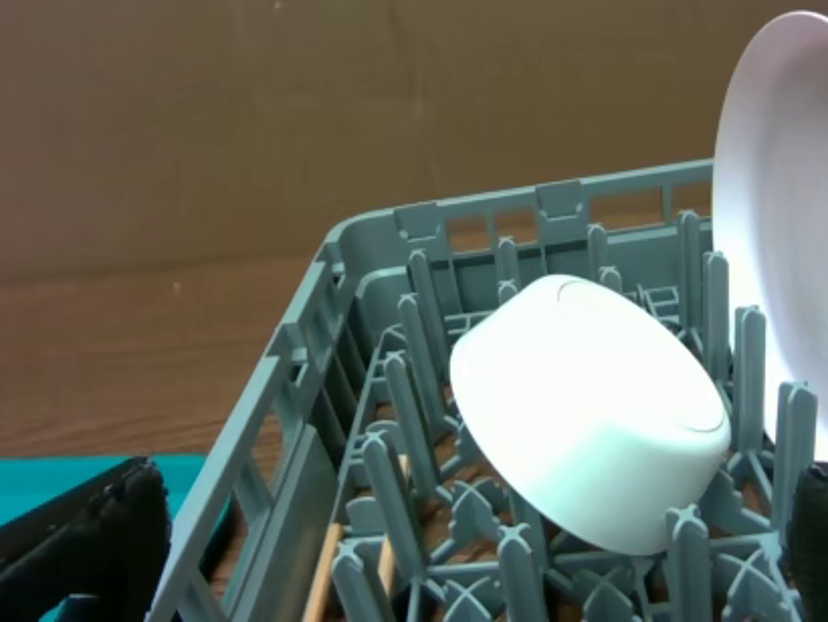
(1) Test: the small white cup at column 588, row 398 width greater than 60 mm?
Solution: Yes
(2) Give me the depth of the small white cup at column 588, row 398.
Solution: 224 mm
